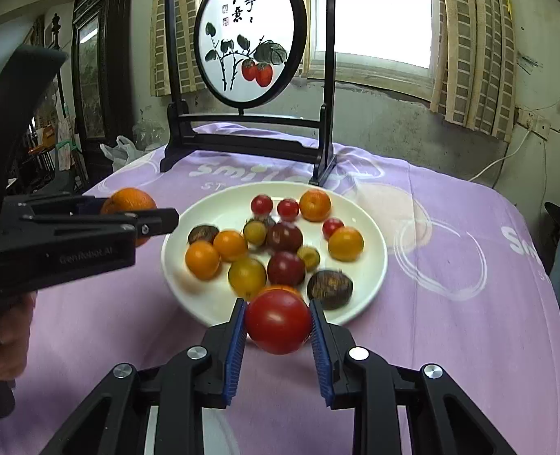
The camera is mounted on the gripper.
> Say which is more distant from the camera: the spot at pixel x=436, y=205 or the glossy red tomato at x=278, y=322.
The spot at pixel x=436, y=205.
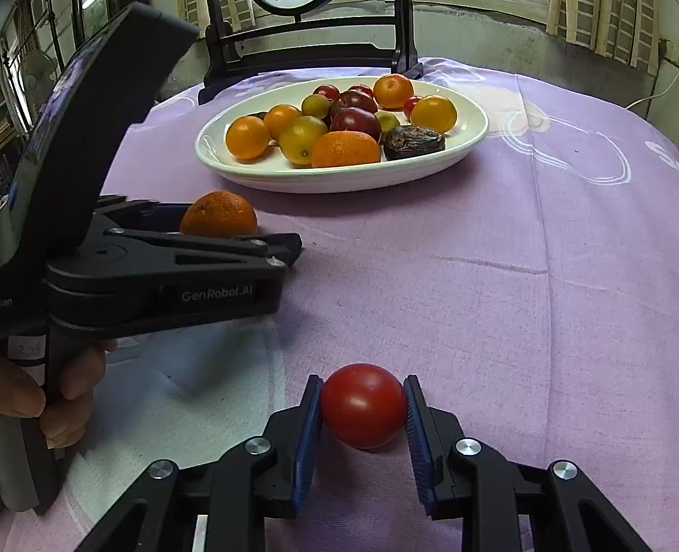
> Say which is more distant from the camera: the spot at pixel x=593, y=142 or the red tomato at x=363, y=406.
The spot at pixel x=593, y=142.
